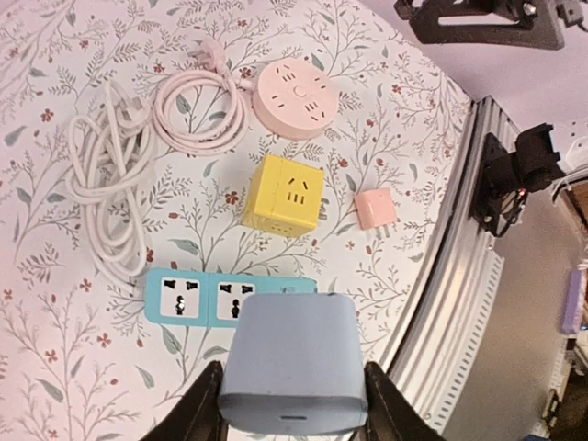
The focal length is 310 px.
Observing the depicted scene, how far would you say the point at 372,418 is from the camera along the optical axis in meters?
0.073

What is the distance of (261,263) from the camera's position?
1.031ft

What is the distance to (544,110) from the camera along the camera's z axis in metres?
0.501

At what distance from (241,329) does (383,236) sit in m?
0.305

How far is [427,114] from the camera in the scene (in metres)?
0.454

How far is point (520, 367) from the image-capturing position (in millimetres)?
420

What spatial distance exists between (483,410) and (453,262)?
26.1 centimetres

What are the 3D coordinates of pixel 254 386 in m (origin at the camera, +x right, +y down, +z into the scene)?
(-0.010, 0.045, 0.075)

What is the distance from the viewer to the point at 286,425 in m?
0.076

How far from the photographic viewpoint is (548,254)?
51.7 cm

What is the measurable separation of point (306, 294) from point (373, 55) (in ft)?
1.502

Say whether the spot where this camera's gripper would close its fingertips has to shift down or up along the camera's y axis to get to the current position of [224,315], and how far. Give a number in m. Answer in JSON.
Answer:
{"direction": "down", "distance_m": 0.035}

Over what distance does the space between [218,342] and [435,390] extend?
0.299 m

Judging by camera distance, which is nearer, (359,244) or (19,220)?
(19,220)

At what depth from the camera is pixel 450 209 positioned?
434 millimetres

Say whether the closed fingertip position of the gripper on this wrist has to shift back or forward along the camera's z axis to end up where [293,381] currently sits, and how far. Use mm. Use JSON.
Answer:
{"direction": "back", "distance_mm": 17}

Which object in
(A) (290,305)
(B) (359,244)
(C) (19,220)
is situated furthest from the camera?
(B) (359,244)

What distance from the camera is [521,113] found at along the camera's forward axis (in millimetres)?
543

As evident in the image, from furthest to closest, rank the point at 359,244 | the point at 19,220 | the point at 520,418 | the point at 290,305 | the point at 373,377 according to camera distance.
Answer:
the point at 520,418, the point at 359,244, the point at 19,220, the point at 290,305, the point at 373,377

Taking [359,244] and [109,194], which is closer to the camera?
[109,194]

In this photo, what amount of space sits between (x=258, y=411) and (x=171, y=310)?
20.0 cm

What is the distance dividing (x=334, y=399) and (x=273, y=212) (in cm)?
20.4

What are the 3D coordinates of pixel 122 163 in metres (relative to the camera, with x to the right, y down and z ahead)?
(-0.153, -0.047, 0.254)

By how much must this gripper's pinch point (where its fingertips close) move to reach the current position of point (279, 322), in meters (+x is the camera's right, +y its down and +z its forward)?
(-0.004, -0.019, 0.003)

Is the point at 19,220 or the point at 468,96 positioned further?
the point at 468,96

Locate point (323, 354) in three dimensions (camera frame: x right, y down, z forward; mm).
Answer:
(9, 39, 83)

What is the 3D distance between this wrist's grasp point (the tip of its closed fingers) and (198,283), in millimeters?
187
